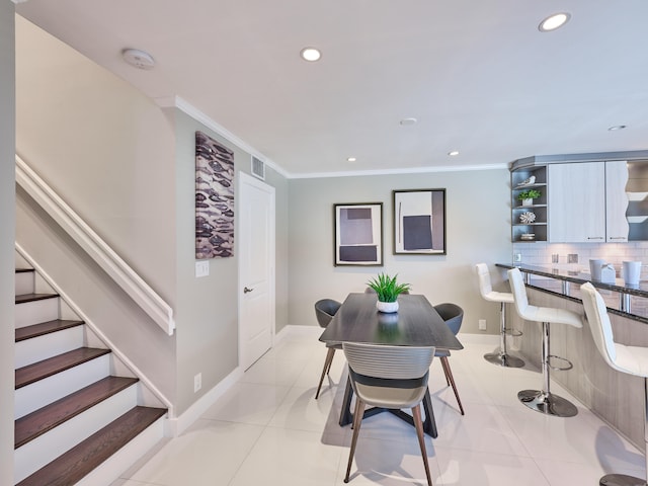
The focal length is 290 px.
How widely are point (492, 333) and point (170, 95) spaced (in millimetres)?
4543

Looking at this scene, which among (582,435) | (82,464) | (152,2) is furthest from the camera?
(582,435)

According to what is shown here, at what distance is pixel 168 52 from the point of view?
1607mm

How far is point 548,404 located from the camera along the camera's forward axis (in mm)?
2473

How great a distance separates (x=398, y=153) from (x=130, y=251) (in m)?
2.92

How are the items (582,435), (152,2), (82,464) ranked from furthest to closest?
(582,435) → (82,464) → (152,2)

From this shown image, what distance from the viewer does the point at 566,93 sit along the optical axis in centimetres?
208

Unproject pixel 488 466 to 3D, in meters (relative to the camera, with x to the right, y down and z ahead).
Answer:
(1.03, 1.40, 1.83)

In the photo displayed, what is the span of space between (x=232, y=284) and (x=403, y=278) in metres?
2.44

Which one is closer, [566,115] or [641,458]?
[641,458]

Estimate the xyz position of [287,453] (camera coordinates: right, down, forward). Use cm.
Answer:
(-25, 140, 196)

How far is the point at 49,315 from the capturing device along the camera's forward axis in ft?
7.52

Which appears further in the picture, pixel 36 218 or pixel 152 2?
pixel 36 218

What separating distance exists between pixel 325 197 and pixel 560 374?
342 cm

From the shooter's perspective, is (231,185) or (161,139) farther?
(231,185)

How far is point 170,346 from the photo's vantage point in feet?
7.08

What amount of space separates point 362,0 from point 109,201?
2.18 m

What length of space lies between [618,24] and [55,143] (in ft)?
12.0

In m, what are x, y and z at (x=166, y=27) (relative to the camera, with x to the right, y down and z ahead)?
(-0.76, -1.04, 1.42)

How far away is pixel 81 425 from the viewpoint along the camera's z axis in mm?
1799

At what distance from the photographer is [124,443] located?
1812 mm

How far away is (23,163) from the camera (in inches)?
88.5

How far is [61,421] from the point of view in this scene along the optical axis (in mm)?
1680
